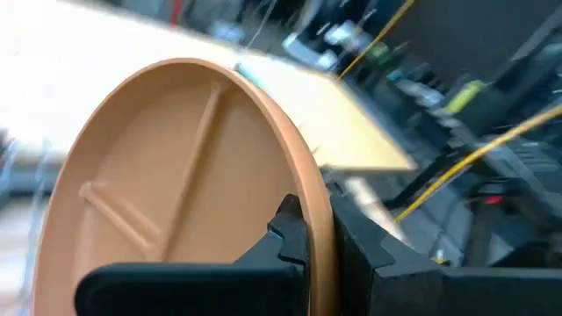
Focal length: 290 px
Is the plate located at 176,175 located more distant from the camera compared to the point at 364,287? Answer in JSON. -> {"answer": true}
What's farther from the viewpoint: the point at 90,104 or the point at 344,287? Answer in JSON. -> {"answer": "point at 90,104"}
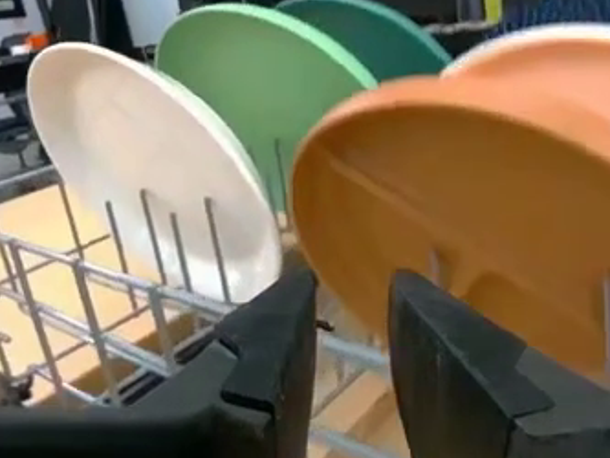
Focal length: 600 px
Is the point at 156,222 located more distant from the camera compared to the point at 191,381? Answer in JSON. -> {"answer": true}
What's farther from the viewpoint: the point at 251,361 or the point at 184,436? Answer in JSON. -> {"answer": "point at 251,361"}
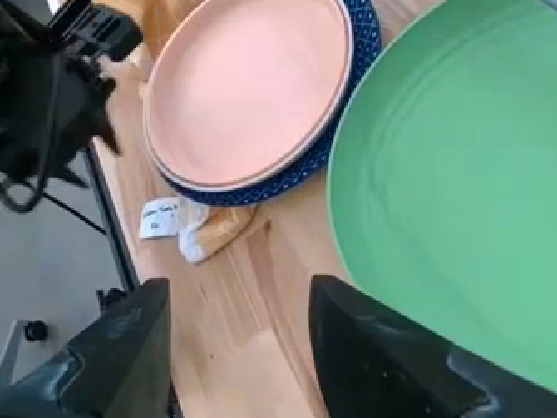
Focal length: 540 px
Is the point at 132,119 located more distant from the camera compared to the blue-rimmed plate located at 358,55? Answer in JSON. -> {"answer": true}
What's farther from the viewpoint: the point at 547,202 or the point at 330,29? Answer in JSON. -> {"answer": "point at 330,29"}
